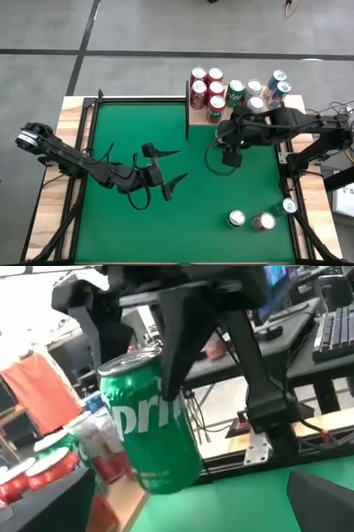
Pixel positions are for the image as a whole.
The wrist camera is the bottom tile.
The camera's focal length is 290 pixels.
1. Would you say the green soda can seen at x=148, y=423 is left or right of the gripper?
Left!
